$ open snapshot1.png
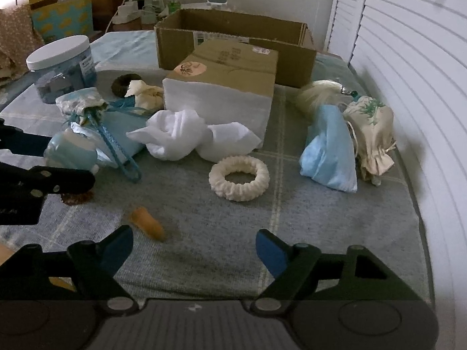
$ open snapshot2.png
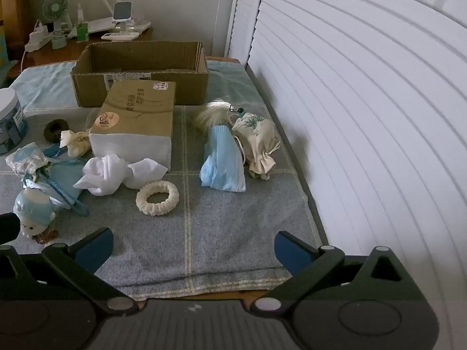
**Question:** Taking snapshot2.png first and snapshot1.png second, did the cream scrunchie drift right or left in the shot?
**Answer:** right

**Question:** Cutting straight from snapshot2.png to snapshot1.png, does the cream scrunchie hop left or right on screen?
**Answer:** right

